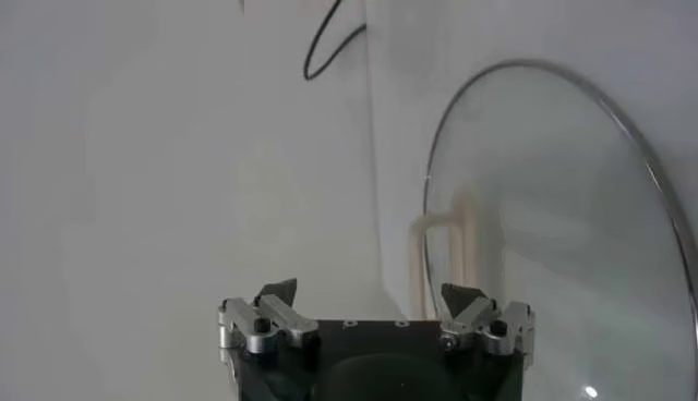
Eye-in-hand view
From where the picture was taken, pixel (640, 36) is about 157 millimetres away.
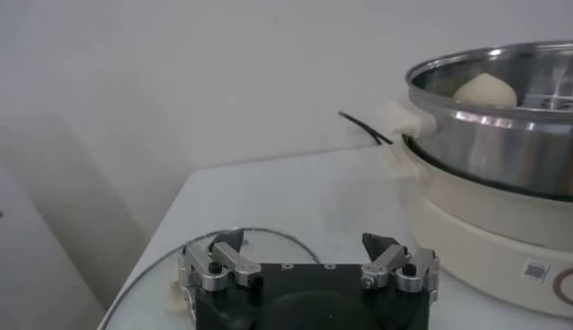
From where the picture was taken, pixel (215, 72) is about 614 millimetres away.
